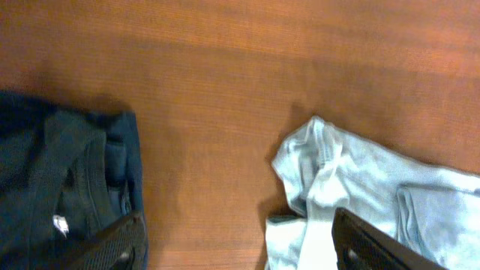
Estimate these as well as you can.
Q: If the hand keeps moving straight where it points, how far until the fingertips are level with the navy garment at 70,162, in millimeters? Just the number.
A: 100
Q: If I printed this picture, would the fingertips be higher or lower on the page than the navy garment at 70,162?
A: lower
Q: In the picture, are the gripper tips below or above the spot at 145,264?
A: above
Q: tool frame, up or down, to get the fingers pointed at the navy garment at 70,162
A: down
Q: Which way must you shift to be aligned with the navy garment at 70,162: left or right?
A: left
